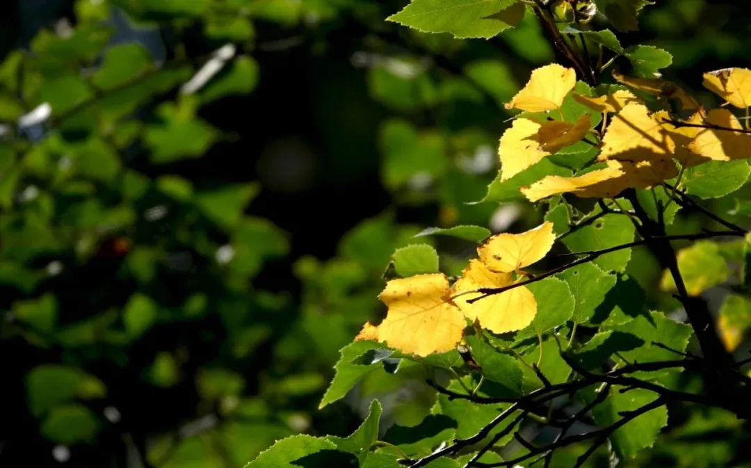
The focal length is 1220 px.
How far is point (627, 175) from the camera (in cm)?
64.8
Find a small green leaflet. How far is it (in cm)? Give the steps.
Location: (647, 60)
Edges: (623, 54), (672, 62)
Apparent size = √((672 - 623)² + (62 - 54)²) = 50 px
Physical size ≈ 2.9 cm
Depth = focal length × physical size / apparent size = 1220 × 2.9 / 50 = 70.8 cm
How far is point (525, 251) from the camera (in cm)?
66.7
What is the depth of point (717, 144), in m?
0.656
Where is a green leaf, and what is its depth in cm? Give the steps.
Location: (522, 181)
Edges: (477, 202), (570, 169)
Apparent size = √((570 - 477)² + (202 - 169)²) = 99 px
Physical size ≈ 6.5 cm
Depth = focal length × physical size / apparent size = 1220 × 6.5 / 99 = 80.1 cm
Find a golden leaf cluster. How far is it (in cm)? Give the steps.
Location: (453, 305)
Edges: (355, 338), (553, 240)
Apparent size = √((553 - 355)² + (338 - 240)²) = 221 px
Physical size ≈ 12.2 cm
Depth = focal length × physical size / apparent size = 1220 × 12.2 / 221 = 67.3 cm
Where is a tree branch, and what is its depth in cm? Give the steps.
Location: (596, 254)
Edges: (454, 295), (747, 232)
Apparent size = √((747 - 454)² + (295 - 232)²) = 300 px
Physical size ≈ 16.3 cm
Depth = focal length × physical size / apparent size = 1220 × 16.3 / 300 = 66.3 cm
